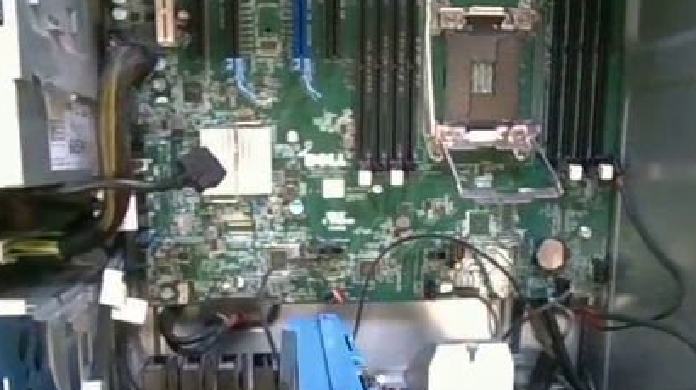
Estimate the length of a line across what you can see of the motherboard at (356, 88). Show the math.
Real size ≈ 30.7 cm
Edge pixels: (145, 88), (620, 88)
Size in pixels = 620 - 145 = 475 px
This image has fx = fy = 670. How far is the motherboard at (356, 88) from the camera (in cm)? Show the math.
Distance from the camera = focal length · real size / size in pixels = 670 · 30.7 / 475 = 43.3 cm
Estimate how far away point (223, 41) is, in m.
0.41
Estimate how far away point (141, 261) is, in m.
0.43
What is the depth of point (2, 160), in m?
0.28
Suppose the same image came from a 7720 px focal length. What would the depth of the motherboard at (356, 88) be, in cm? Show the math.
Distance from the camera = focal length · real size / size in pixels = 7720 · 30.7 / 475 = 499.0 cm
